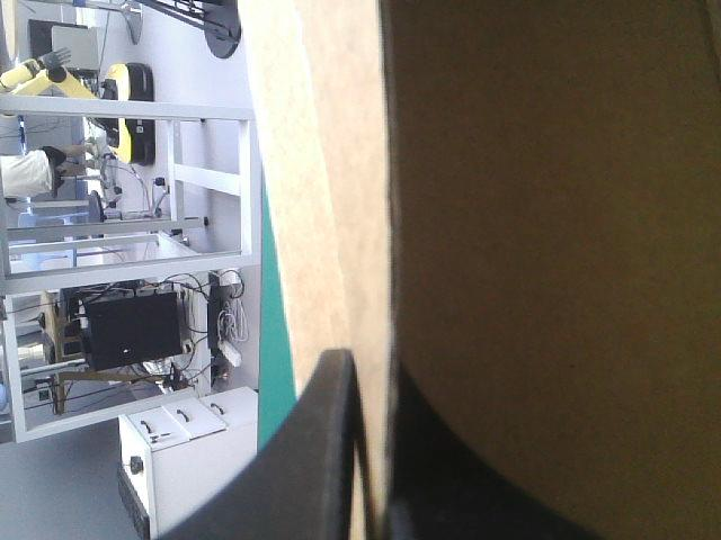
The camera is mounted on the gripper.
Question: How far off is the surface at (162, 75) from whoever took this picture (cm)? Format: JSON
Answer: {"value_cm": 324.0}

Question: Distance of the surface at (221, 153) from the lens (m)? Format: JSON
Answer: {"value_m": 2.517}

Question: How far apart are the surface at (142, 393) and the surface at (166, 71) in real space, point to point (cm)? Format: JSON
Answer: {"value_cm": 177.0}

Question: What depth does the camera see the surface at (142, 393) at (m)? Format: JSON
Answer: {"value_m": 2.872}

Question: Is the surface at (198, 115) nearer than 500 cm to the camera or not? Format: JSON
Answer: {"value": true}

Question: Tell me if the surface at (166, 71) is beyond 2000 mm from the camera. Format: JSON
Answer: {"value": true}

